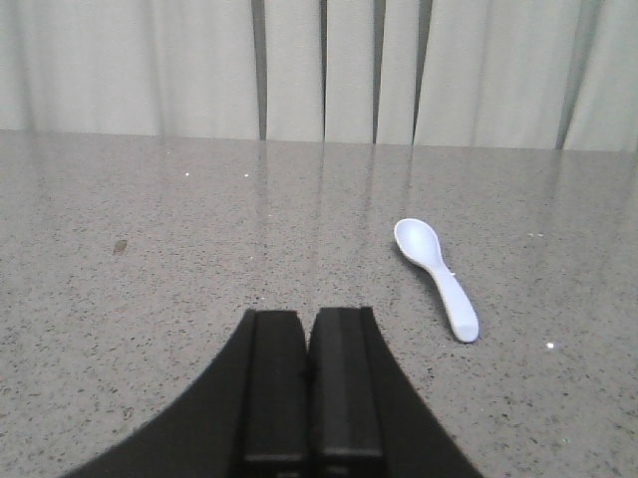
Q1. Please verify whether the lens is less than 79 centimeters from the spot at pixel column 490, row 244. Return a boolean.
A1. True

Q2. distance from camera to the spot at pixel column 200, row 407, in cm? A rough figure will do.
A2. Approximately 7 centimeters

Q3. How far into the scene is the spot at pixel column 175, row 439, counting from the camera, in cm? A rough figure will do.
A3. Approximately 7 centimeters

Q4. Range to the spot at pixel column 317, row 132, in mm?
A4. Approximately 788 millimeters

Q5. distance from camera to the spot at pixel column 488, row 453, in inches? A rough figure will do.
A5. Approximately 9 inches

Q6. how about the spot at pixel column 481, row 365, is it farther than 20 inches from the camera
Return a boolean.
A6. False

